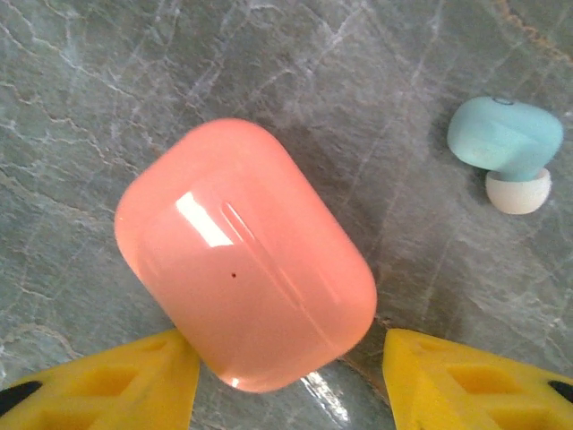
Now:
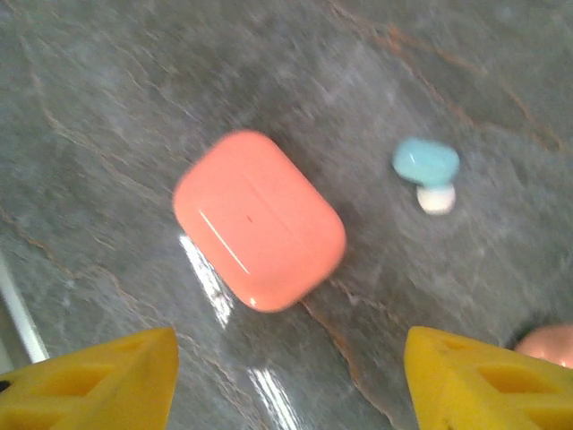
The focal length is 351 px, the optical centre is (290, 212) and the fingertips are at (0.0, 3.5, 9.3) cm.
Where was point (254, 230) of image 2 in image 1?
[240, 291]
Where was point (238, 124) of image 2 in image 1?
[195, 96]
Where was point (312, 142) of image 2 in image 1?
[315, 117]
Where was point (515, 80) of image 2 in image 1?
out of view
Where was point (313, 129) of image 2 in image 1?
[316, 94]
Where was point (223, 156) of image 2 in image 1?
[182, 159]
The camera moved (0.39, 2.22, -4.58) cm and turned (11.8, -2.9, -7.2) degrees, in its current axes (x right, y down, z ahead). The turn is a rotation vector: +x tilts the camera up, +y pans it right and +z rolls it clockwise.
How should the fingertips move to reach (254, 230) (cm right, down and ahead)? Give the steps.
Same point in image 1: (240, 291)
Lens distortion: small
Without the rotation = (240, 291) rotated by (-11.8, 2.9, 7.2) degrees = (240, 364)
Parallax in y = 364 - 230 = 134 px
Pixels from centre = 364 - 212 = 152 px
Depth = (focal length * move down - pixels from centre * move ahead) / parallax = (351 * 2.22 - 152 * (-4.58)) / 134 = (779.22 - (-696.16)) / 134 = 1475.38 / 134 = 11.0 cm
Right of the camera = (x - centre x) * depth / focal length = (254 - 290) * 11.0 / 351 = -1.1 cm
Down from the camera = (y - centre y) * depth / focal length = (230 - 212) * 11.0 / 351 = 0.6 cm
Offset = (right, down, depth) - fingertips = (-1.1, 0.6, 11.0) - (0.0, 3.5, 9.3) = (-1.1, -2.9, 1.7) cm
Would the fingertips close on that exact spot? no
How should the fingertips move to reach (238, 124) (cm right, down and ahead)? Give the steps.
Same point in image 1: (195, 96)
Lens distortion: small
Without the rotation = (195, 96) rotated by (-11.8, 2.9, 7.2) degrees = (228, 164)
Parallax in y = 164 - 124 = 40 px
Pixels from centre = 164 - 212 = -48 px
Depth = (focal length * move down - pixels from centre * move ahead) / parallax = (351 * 2.22 - (-48) * (-4.58)) / 40 = (779.22 - 219.84) / 40 = 559.38 / 40 = 14.0 cm
Right of the camera = (x - centre x) * depth / focal length = (238 - 290) * 14.0 / 351 = -2.1 cm
Down from the camera = (y - centre y) * depth / focal length = (124 - 212) * 14.0 / 351 = -3.5 cm
Offset = (right, down, depth) - fingertips = (-2.1, -3.5, 14.0) - (0.0, 3.5, 9.3) = (-2.1, -7.0, 4.7) cm
Would the fingertips close on that exact spot? no
